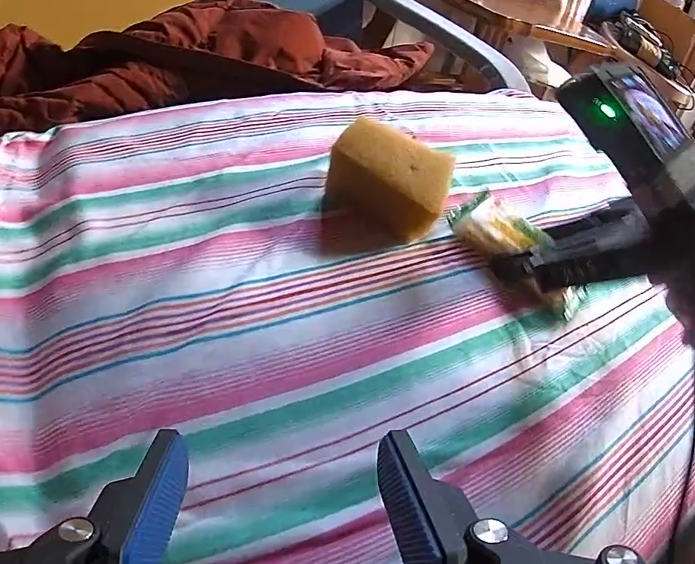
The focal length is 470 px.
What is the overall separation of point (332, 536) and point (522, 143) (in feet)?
1.400

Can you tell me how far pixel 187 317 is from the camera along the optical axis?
0.766 feet

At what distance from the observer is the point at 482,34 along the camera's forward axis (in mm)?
892

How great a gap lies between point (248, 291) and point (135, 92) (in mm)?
318

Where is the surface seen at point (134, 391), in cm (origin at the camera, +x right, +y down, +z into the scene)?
(-9.8, 5.1, 19.8)

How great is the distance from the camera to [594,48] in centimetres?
99.2

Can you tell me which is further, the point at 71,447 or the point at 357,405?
the point at 357,405

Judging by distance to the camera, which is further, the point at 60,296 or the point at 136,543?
the point at 60,296

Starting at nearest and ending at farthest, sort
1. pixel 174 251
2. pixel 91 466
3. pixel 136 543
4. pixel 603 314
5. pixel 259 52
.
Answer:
pixel 136 543 < pixel 91 466 < pixel 174 251 < pixel 603 314 < pixel 259 52

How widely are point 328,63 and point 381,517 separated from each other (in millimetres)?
513

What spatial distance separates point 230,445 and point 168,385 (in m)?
0.042

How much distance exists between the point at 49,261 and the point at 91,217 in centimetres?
4.0

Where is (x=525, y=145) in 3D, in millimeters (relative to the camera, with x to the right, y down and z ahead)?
(191, -145, 458)

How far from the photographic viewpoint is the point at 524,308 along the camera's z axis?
29.6 centimetres

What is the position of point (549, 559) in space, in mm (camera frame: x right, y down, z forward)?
(40, 50, 71)

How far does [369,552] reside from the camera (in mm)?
172

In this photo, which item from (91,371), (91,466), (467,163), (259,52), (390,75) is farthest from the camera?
(390,75)

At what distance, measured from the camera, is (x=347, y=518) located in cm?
18.1

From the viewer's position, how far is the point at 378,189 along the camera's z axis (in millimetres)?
293

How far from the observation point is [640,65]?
133.3 centimetres

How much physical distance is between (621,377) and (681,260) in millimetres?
117

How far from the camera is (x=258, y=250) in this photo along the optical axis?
0.278 meters

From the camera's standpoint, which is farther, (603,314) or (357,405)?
(603,314)
